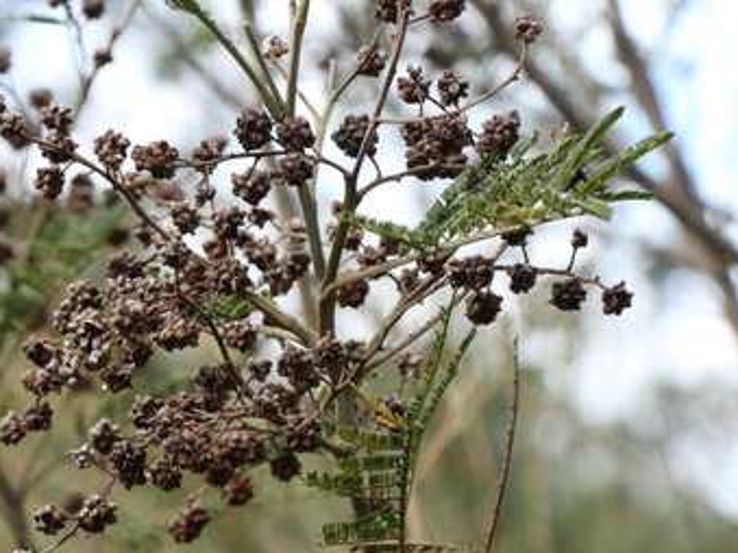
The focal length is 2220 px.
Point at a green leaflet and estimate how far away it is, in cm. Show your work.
Position in the image: (525, 192)
Opposite edges: (382, 236), (669, 140)
Apparent size = √((669 - 382)² + (236 - 140)²) = 303 px
Actual size ≈ 6.5 cm
Depth = focal length × actual size / apparent size = 2220 × 6.5 / 303 = 47.6 cm
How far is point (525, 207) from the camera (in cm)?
47.3
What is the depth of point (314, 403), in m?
0.506
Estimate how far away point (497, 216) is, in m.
0.476
